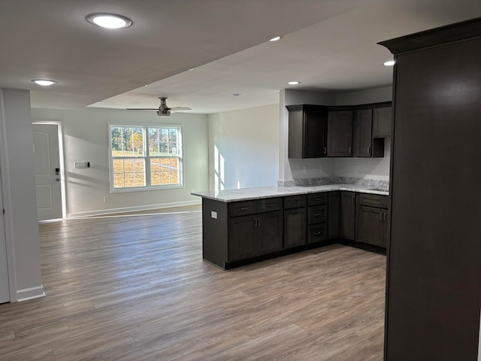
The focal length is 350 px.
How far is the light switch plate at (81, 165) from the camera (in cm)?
773.0
